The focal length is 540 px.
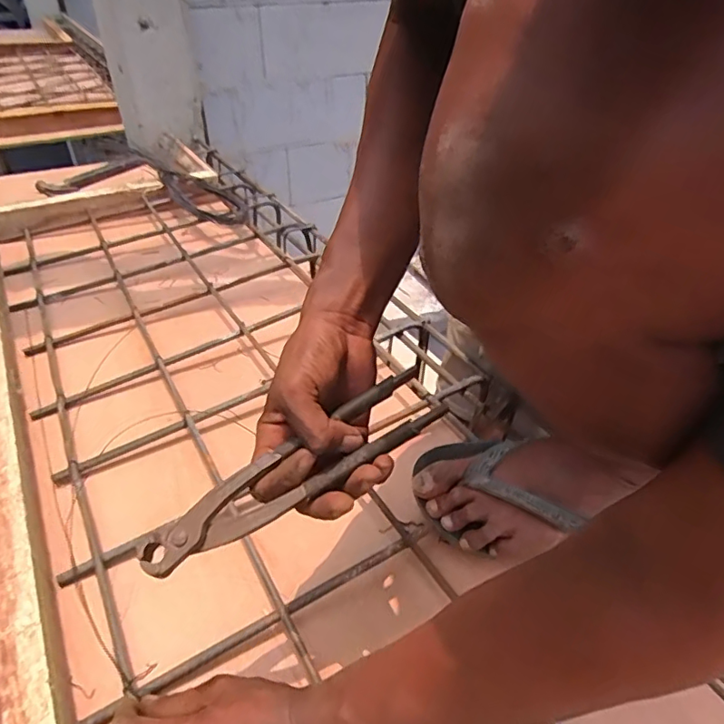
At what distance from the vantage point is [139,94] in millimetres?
1448

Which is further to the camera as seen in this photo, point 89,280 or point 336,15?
point 336,15

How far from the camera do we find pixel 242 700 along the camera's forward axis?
14.92 inches

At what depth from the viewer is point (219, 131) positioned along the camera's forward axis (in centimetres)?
173.2

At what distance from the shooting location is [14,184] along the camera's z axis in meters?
1.279

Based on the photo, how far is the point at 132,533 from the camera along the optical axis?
1.804 feet

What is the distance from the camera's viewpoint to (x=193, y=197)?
118.6 centimetres

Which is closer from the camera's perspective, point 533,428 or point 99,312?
point 533,428

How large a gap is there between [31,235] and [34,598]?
2.845 ft

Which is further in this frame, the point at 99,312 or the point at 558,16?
the point at 99,312

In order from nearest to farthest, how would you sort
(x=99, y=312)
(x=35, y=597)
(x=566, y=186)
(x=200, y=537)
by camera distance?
(x=566, y=186) → (x=200, y=537) → (x=35, y=597) → (x=99, y=312)

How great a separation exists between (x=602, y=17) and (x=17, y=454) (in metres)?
0.617

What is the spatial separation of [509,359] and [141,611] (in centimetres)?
45.1

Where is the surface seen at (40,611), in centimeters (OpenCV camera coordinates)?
(-25.7, 19.9, 43.1)

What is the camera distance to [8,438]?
22.57 inches

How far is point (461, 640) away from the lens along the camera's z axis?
0.299 m

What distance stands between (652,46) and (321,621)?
487mm

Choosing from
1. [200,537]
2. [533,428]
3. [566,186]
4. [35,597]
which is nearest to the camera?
[566,186]

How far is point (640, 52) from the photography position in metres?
0.133

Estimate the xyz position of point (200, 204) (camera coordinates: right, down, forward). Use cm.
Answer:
(-36.2, -35.2, 120.4)

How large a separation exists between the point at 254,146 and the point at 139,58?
0.501 metres

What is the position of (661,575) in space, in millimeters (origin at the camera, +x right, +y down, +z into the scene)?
(122, 87, 218)

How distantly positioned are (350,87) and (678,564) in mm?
2188
